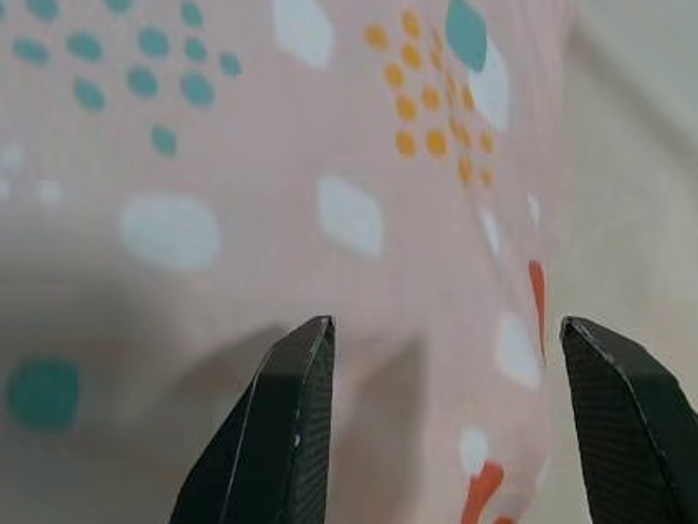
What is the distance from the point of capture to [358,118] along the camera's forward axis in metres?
0.142

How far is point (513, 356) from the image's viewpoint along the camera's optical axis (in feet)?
0.541

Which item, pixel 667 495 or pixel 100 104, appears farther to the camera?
pixel 100 104

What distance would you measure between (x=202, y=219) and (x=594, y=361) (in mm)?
67

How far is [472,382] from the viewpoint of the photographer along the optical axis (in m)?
0.153

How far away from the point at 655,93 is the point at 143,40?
0.315 m

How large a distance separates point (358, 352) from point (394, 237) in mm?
26

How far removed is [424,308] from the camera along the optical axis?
0.476ft

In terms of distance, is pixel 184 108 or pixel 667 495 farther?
pixel 184 108

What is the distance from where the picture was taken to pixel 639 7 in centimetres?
37.6

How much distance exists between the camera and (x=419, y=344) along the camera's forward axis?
143mm

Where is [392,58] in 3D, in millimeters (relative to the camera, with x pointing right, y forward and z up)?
(10, 152, 47)

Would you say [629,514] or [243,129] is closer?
[629,514]

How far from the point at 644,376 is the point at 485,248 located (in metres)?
0.082

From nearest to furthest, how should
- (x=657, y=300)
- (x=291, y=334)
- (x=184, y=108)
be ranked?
(x=291, y=334) → (x=184, y=108) → (x=657, y=300)

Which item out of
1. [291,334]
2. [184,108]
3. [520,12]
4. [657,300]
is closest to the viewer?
[291,334]

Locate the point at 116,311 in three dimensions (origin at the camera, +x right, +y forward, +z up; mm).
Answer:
(-36, 106, -8)

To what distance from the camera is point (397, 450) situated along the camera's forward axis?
0.137 m

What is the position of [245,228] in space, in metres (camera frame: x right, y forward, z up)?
(-0.018, 0.119, 0.006)

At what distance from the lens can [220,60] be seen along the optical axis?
0.123m

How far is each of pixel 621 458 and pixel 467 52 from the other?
12.4 cm

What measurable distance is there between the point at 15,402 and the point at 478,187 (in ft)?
0.375

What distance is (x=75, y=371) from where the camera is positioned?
10.4 cm
